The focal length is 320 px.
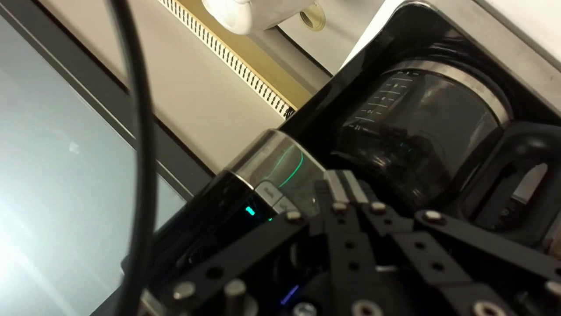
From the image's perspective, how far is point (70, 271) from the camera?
0.754 meters

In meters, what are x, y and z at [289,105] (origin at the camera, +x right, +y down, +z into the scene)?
(0.019, -0.114, 0.690)

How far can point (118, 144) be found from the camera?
0.790m

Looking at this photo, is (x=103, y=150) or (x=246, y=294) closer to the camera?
(x=246, y=294)

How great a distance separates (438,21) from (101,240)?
2.674ft

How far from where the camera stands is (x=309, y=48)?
724 millimetres

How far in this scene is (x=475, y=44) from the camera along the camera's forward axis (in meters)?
0.267

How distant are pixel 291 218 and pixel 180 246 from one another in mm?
125

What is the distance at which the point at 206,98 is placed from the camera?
72.2 centimetres

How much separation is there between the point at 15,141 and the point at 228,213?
783 millimetres

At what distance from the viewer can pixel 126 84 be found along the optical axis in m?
0.696

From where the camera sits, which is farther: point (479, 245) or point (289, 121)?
point (289, 121)

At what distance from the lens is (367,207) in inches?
5.15

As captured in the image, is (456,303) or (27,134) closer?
(456,303)

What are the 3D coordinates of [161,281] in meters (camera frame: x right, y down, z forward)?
(-0.079, 0.081, 0.212)

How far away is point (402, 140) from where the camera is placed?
0.264 meters

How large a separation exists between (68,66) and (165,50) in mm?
201
